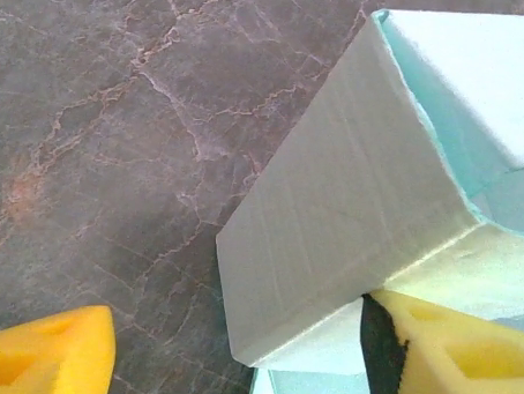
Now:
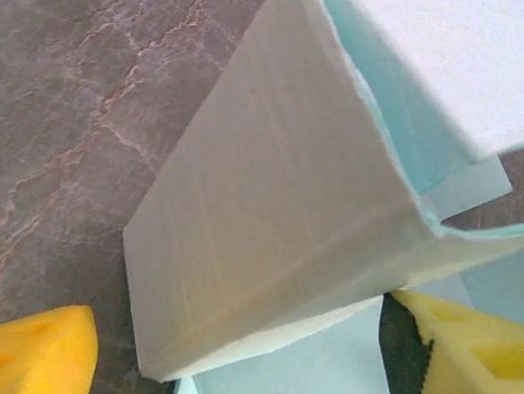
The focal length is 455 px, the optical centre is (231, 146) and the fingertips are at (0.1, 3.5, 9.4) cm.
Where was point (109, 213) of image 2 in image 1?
[137, 144]
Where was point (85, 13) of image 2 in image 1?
out of view
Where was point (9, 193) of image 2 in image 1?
[57, 115]
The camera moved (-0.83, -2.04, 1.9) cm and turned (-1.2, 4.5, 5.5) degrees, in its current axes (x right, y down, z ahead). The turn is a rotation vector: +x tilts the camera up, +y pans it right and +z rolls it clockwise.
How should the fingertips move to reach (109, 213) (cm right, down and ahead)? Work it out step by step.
Match in image 1: (137, 144)
Lens distortion: small
With the camera's turn undone = (137, 144) rotated by (1.2, -4.5, -5.5) degrees = (99, 145)
Shift in y = 145 - 213 = -68 px
Pixels from centre = 145 - 146 = -1 px
Depth = (focal length * move down - pixels from centre * move ahead) / shift = (455 * (-2.04) - (-1) * 1.9) / (-68) = (-928.2 - (-1.9)) / (-68) = -926.3 / (-68) = 13.6 cm
Right of the camera = (x - centre x) * depth / focal length = (109 - 231) * 13.6 / 455 = -3.6 cm
Down from the camera = (y - centre y) * depth / focal length = (213 - 146) * 13.6 / 455 = 2.0 cm
From the fingertips = (right, down, depth) - fingertips = (-3.6, 2.0, 13.6) - (0.1, 3.5, 9.4) = (-3.7, -1.5, 4.2) cm
Between the fingers? no
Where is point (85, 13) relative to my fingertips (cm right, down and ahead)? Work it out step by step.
Match in image 1: out of view, so can't triangulate
Estimated depth: about 16.0 cm
Right of the camera = (x - centre x) * depth / focal length = (85 - 231) * 16.0 / 455 = -5.1 cm
Down from the camera = (y - centre y) * depth / focal length = (13 - 146) * 16.0 / 455 = -4.7 cm
From the fingertips = (right, down, depth) - fingertips = (-5.1, -4.7, 16.0) - (0.1, 3.5, 9.4) = (-5.2, -8.2, 6.6) cm
Between the fingers? no
